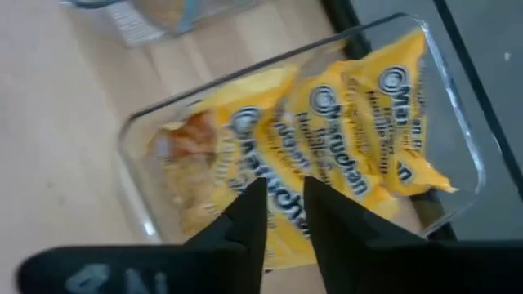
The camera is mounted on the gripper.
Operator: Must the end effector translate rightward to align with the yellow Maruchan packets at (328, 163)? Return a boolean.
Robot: True
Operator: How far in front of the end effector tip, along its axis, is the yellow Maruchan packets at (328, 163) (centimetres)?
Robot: 9.5cm.
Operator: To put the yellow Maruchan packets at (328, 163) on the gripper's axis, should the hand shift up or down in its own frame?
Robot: Down.
